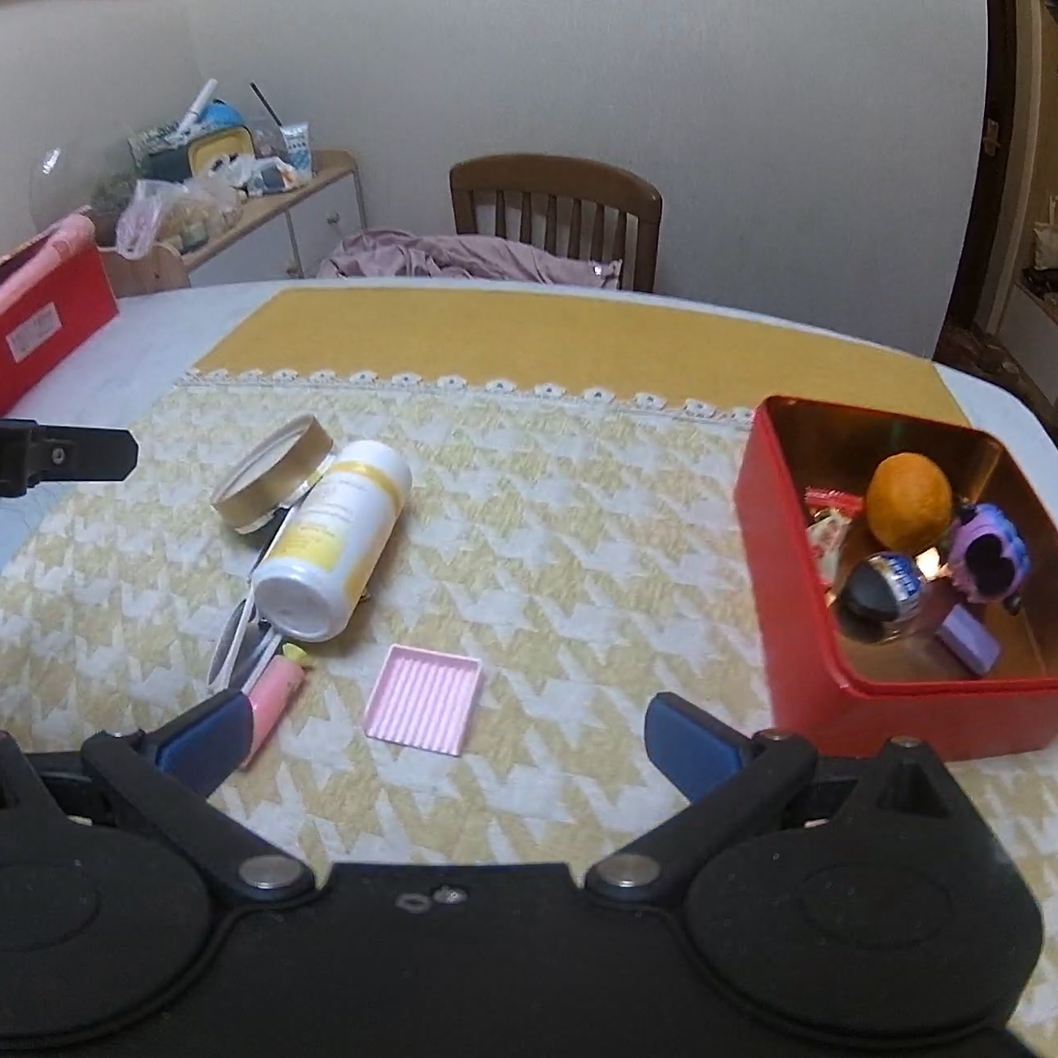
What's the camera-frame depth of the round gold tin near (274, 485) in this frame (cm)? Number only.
29.7

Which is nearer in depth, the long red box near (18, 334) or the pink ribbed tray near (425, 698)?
pink ribbed tray

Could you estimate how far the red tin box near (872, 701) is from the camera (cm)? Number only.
17.0

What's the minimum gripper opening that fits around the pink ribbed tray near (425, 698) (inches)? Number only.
1.8

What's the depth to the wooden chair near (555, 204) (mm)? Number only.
991

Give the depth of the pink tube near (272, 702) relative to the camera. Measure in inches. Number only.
9.7

